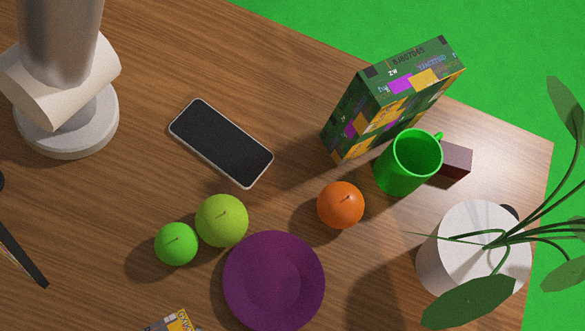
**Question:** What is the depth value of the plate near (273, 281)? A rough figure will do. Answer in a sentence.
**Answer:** The depth is 0.87 m.

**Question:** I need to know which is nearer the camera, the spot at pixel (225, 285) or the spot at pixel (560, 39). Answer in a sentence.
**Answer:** Pretty sure it's the spot at pixel (225, 285).

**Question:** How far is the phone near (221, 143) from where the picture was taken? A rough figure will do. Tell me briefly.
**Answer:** 0.92 m or so.

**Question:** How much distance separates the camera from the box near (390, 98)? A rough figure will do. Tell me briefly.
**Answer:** Roughly 0.79 m from the viewpoint.

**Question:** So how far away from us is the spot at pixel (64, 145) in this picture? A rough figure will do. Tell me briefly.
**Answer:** Maybe 0.84 m.

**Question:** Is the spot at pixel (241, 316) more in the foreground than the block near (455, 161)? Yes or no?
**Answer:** Yes.

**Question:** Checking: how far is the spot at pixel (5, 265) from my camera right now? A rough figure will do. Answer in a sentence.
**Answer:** It's 0.80 m away.

